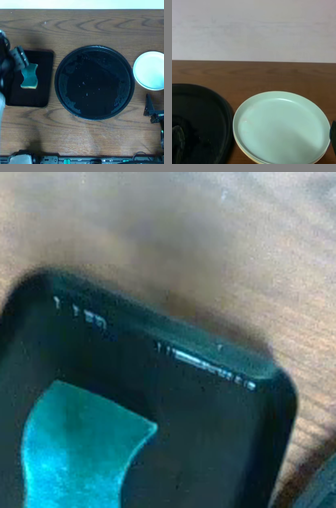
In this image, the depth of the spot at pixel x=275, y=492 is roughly 35 centimetres.
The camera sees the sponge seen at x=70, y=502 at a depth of 28 centimetres.
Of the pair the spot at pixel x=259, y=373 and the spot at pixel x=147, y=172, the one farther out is the spot at pixel x=147, y=172.
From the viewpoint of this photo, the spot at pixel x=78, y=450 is 29 centimetres away.
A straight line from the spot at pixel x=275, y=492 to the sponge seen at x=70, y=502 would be 14 centimetres long.
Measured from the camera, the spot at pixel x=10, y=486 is 30 centimetres away.
